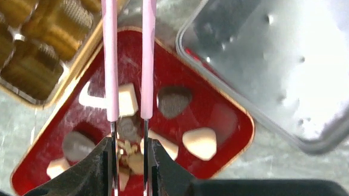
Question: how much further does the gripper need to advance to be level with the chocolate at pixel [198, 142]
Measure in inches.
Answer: 2.3

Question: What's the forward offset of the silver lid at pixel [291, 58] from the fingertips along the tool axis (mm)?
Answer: 105

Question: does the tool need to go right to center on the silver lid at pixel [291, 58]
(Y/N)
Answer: Y

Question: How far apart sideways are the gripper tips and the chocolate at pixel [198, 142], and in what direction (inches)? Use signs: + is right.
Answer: 2.4

